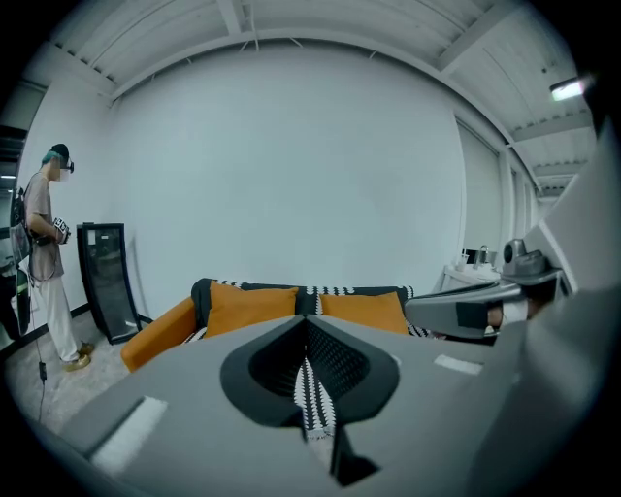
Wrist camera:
Query: what's the real distance point [190, 251] to point [412, 225]
In inches, please.
Result: 63.4 inches.
Query: In this picture, how far from the camera is point [382, 204], in inches?
Result: 35.5 inches.
Query: Tell me how far it is between point [389, 145] and point [421, 198]. In inches, please.
Result: 17.9 inches.
